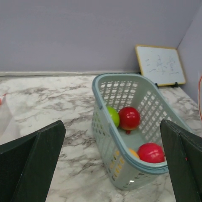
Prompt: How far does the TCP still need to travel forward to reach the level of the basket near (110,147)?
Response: Around 83 millimetres.

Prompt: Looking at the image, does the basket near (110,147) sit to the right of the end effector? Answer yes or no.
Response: No.

